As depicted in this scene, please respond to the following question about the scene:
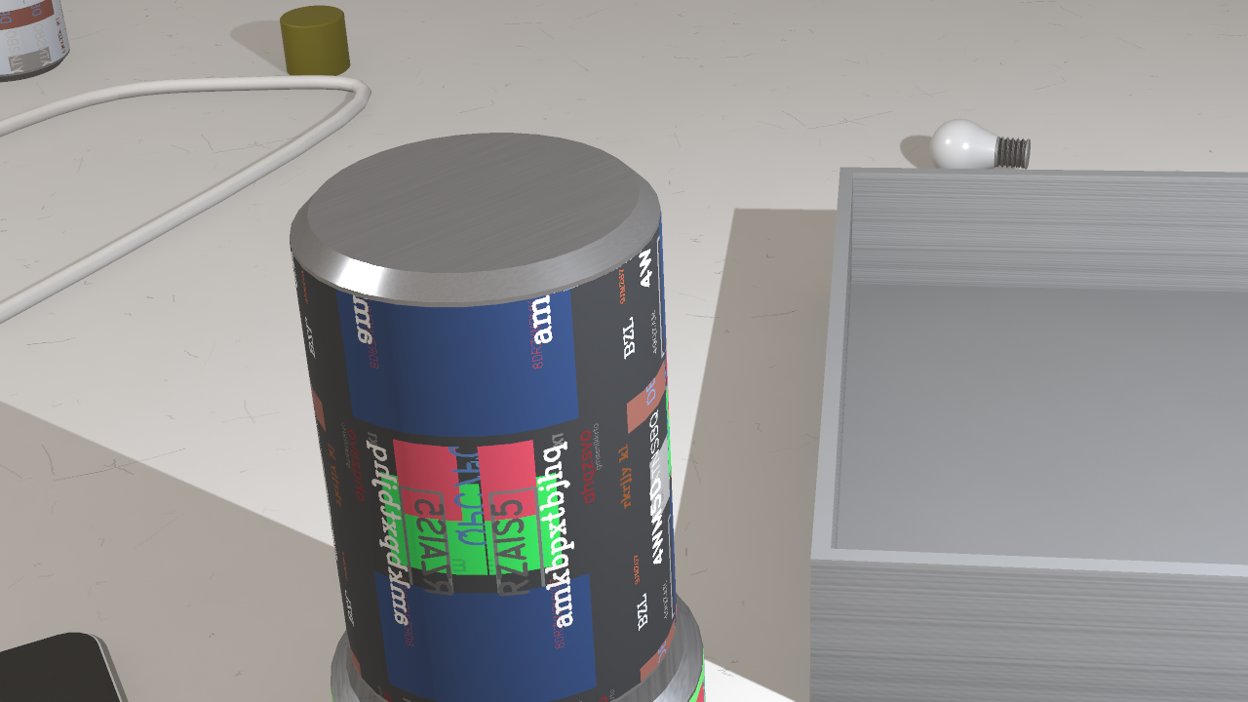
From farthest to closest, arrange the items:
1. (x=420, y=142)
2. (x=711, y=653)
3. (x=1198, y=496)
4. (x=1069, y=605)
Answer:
(x=1198, y=496), (x=711, y=653), (x=1069, y=605), (x=420, y=142)

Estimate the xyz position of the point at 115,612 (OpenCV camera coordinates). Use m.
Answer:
(-0.136, 0.070, 0.499)

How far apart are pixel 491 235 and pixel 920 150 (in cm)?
41.4

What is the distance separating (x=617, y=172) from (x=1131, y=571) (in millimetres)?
150

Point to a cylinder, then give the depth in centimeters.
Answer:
(315, 41), 83.0 centimeters

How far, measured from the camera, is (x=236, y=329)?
2.087 ft

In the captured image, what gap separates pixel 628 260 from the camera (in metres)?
0.36

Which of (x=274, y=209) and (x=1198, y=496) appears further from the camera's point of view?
(x=274, y=209)

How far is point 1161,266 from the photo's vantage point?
2.034 feet

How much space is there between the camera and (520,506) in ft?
1.20

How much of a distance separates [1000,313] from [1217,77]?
243mm

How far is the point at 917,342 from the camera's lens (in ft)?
1.97

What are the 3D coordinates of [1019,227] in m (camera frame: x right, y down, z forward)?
(0.131, -0.041, 0.620)

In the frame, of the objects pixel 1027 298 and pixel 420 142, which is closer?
pixel 420 142

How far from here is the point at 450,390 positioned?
351mm

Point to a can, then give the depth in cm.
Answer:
(493, 416), 35.4 cm

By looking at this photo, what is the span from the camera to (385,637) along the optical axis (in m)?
0.39

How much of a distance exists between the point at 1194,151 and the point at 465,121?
0.971 feet

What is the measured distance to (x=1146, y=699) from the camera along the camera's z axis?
43.9 centimetres
